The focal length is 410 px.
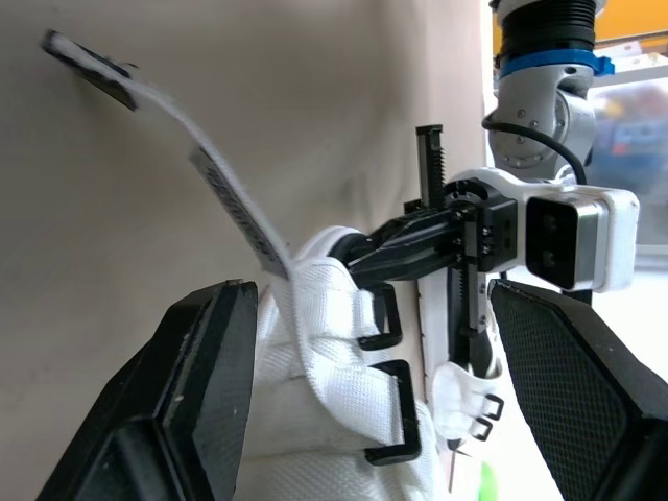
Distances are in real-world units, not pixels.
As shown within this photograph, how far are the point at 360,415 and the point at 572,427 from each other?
2.33 inches

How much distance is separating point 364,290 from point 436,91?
30.3 centimetres

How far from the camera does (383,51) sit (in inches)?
10.91

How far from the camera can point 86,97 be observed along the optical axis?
0.10m

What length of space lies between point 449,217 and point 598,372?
5.90 inches

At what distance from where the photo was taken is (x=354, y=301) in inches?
6.20

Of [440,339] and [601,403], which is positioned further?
[440,339]

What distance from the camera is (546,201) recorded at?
18.9 centimetres

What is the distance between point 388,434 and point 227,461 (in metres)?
0.06

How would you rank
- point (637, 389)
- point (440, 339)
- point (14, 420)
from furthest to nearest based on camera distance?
point (440, 339) > point (14, 420) > point (637, 389)

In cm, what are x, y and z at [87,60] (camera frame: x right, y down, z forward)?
(-5.7, -4.4, 9.2)

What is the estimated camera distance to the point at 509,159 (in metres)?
0.27

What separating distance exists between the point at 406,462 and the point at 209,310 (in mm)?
79

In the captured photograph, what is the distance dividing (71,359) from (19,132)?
0.174 feet

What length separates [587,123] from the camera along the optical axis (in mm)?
251

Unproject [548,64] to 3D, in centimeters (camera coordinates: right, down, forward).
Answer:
(13.3, -11.7, 24.9)

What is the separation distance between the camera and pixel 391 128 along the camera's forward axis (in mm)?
297

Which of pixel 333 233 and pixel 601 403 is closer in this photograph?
pixel 601 403

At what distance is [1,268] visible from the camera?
8.3cm

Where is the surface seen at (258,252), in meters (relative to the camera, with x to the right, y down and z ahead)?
(-0.020, 0.000, 0.106)

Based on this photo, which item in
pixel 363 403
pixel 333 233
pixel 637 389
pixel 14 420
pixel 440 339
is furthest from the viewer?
pixel 440 339

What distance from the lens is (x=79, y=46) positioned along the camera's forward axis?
0.09 meters

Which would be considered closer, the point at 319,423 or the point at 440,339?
the point at 319,423
